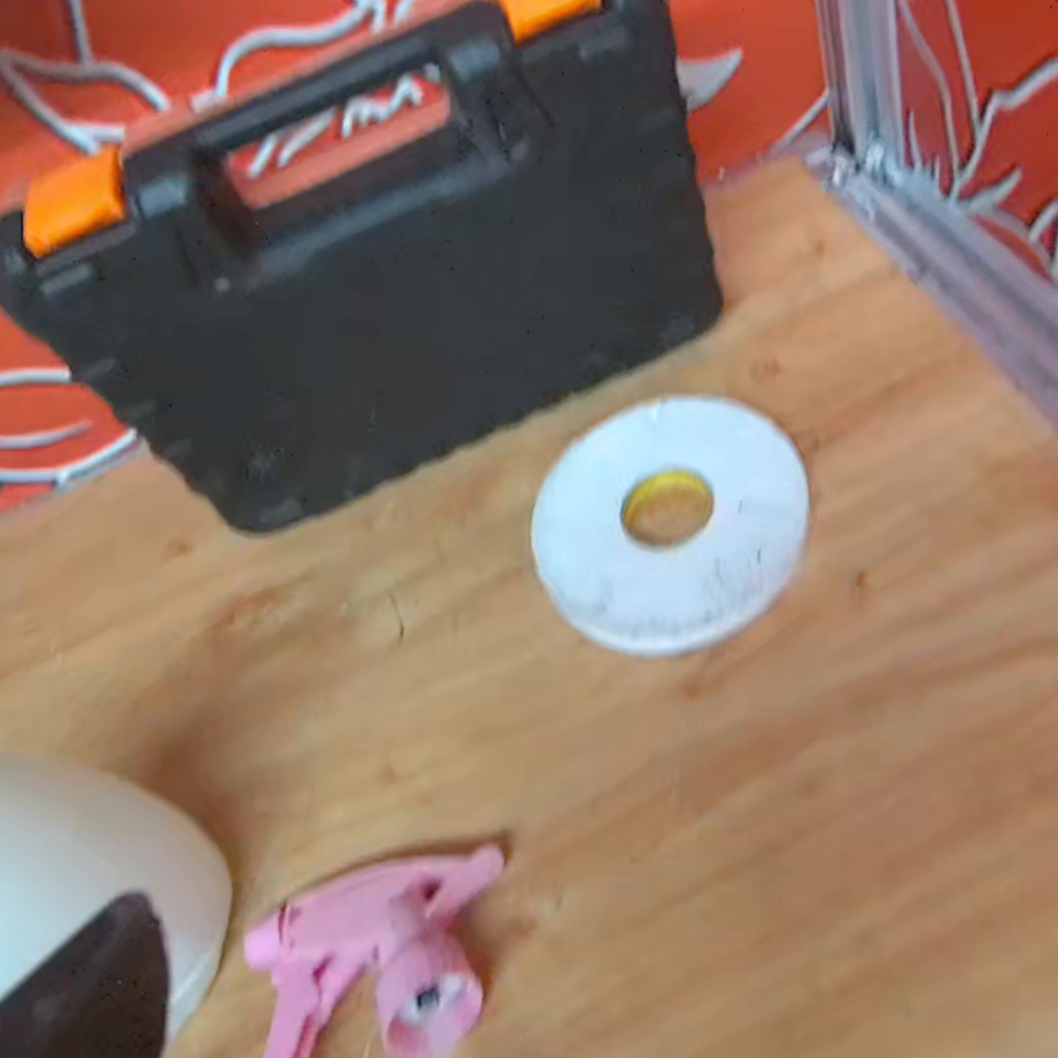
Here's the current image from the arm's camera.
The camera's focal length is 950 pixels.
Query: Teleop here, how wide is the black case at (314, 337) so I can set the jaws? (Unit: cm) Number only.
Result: 18.0
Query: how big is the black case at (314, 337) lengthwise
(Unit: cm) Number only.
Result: 25.7
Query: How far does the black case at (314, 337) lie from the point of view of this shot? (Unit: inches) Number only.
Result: 15.6
